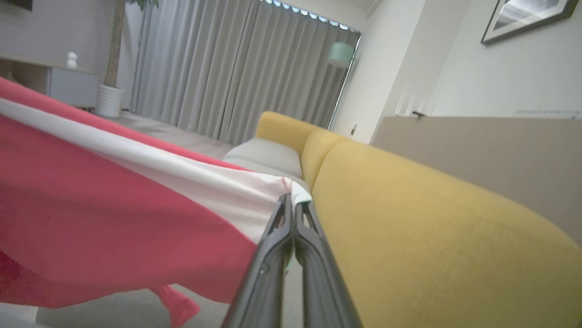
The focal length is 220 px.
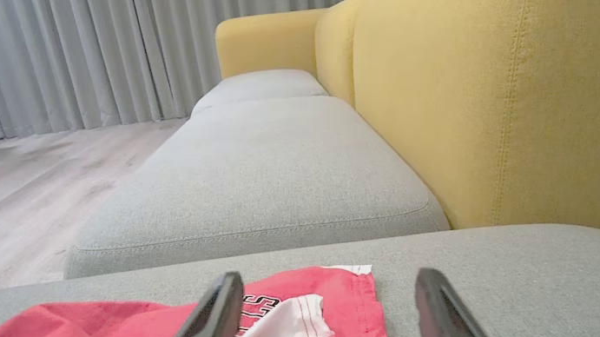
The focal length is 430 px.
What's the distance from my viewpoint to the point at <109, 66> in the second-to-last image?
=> 251 cm
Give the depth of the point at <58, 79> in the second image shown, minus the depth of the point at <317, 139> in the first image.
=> 168 cm
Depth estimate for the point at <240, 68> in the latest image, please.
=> 284 cm
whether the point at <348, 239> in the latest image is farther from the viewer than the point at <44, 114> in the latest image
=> nope
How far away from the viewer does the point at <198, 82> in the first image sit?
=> 320 cm
